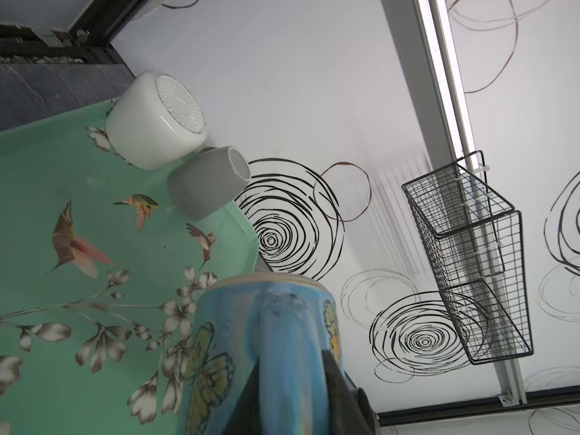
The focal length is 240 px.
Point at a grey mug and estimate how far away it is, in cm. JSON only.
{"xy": [206, 183], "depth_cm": 33.7}
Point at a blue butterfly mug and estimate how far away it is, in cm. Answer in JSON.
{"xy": [264, 339], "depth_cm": 7.7}
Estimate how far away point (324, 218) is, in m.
0.53
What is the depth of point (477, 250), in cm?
47.3
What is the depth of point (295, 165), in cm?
47.8
